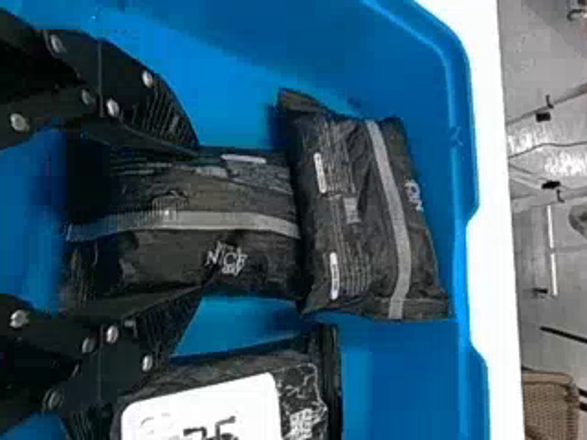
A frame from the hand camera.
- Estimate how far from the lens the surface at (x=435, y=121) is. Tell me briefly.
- Looks like 250 millimetres.
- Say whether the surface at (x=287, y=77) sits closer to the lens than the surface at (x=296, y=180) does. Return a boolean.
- False
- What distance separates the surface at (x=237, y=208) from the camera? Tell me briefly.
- Approximately 200 millimetres.
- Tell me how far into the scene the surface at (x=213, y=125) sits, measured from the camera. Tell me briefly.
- That's 228 millimetres.
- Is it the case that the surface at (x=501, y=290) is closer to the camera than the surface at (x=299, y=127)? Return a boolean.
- False
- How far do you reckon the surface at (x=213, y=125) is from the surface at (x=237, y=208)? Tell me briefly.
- Close to 58 millimetres.
